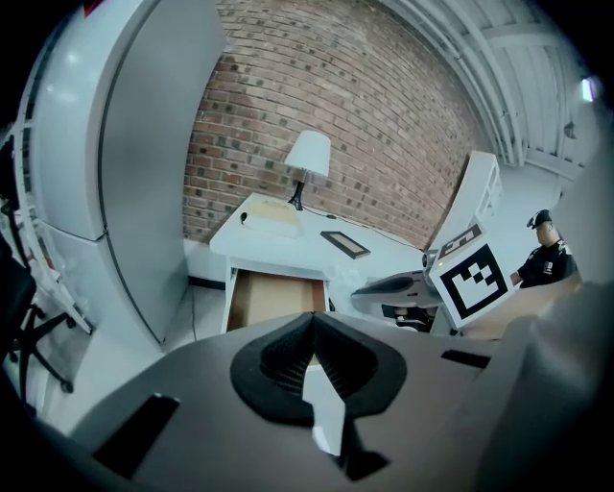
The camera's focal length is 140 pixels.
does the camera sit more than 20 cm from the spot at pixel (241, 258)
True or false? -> True
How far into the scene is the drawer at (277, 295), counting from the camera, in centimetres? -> 49.1
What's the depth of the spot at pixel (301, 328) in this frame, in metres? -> 0.088
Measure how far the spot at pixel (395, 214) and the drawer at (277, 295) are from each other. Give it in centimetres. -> 109.1
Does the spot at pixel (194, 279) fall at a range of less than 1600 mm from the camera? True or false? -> True
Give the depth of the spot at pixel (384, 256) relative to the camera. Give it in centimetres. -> 54.3
